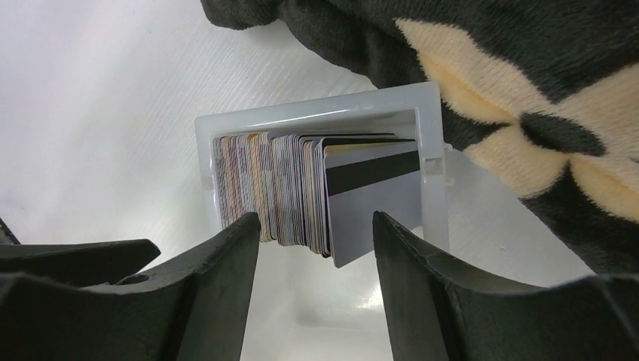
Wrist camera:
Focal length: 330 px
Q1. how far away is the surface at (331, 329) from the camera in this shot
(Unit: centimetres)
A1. Approximately 24.3 centimetres.

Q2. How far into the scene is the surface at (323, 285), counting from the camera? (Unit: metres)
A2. Approximately 0.241 metres.

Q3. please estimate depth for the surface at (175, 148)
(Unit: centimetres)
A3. Approximately 26.8 centimetres.

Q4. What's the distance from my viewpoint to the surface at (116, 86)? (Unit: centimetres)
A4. Approximately 28.1 centimetres.

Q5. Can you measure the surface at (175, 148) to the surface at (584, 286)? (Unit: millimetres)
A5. Approximately 277 millimetres.

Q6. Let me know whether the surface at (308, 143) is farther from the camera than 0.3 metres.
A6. No.

